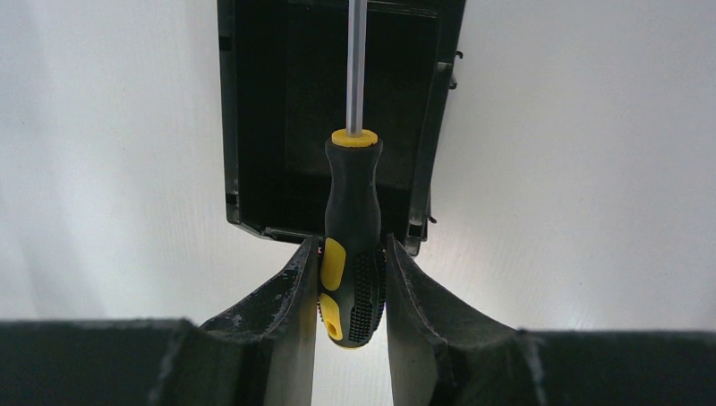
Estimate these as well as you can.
### How far is the screwdriver near [353, 209] away from the black open-topped bin near [270, 100]?
About 6.0 in

### How far does the camera sit from the screwdriver near [353, 209]?
About 5.0 in

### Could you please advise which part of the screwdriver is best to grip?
Its handle, not the shaft.

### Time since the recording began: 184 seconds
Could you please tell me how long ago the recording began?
184 seconds ago.

### The spot at [641, 80] is how far from the spot at [75, 294]?
About 21.4 in

### I need to know which is nearer the camera, the black open-topped bin near [270, 100] or the spot at [447, 202].
The black open-topped bin near [270, 100]

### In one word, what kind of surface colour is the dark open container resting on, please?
White

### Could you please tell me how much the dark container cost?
I can't tell from the photo.

